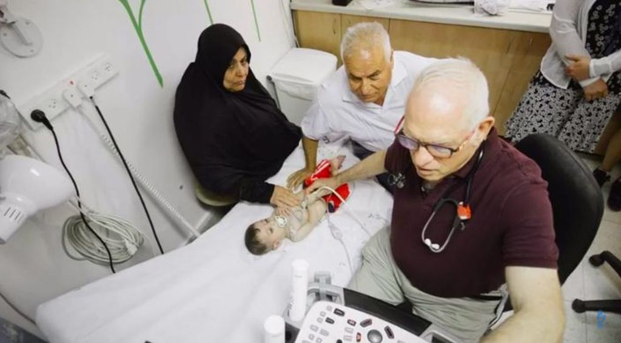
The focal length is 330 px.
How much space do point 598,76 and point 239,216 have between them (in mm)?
1931

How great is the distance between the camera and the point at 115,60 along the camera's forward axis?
1.31 meters

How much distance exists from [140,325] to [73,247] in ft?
1.47

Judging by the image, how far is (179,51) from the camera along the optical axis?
5.28ft

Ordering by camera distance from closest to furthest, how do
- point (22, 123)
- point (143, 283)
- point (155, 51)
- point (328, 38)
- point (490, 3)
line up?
1. point (22, 123)
2. point (143, 283)
3. point (155, 51)
4. point (490, 3)
5. point (328, 38)

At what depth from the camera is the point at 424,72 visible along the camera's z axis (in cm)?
83

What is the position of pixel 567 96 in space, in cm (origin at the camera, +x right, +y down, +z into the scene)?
(143, -42, 183)

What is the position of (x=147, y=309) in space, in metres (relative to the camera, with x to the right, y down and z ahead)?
(-0.57, 0.49, 1.16)

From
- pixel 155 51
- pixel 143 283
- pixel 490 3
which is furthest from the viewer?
pixel 490 3

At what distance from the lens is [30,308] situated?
1196mm

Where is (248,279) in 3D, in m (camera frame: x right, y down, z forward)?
(-0.24, 0.42, 1.28)

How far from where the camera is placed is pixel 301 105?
2385 mm

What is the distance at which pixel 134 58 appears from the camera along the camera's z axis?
138 centimetres

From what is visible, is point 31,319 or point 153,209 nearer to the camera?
point 31,319

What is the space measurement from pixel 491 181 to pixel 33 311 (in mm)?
1601

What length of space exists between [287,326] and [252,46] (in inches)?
70.7

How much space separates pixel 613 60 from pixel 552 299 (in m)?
1.53

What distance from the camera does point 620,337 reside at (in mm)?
1514

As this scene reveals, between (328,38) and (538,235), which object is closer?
(538,235)

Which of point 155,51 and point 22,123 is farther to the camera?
point 155,51

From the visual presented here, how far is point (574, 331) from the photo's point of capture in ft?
5.06

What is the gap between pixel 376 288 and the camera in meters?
1.24

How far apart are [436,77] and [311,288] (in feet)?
2.30
